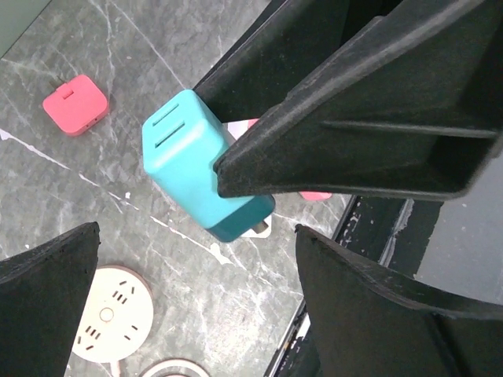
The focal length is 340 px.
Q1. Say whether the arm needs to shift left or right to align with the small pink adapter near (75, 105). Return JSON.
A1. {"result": "left"}

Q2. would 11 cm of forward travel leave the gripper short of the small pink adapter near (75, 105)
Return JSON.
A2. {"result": true}

